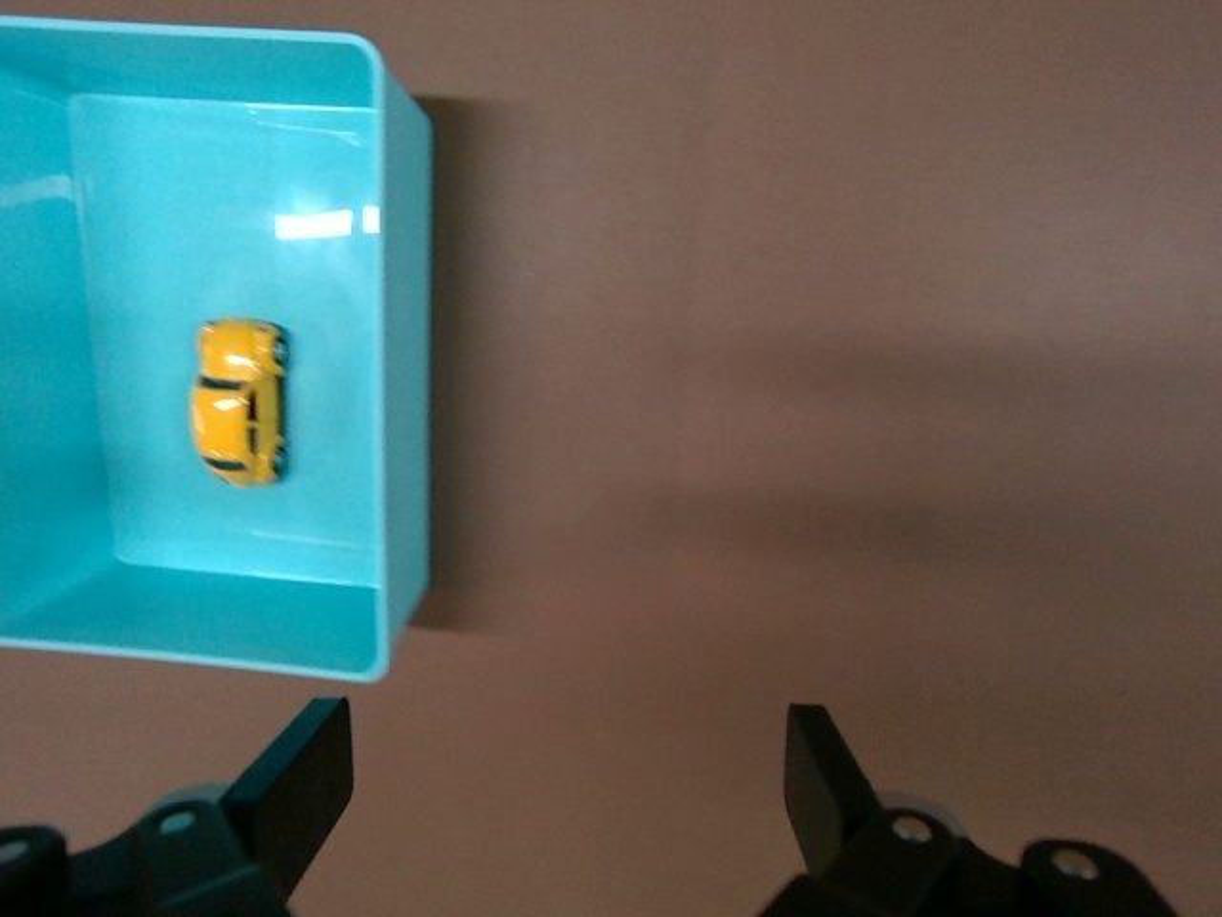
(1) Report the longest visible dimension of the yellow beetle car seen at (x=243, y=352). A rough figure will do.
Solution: 10 cm.
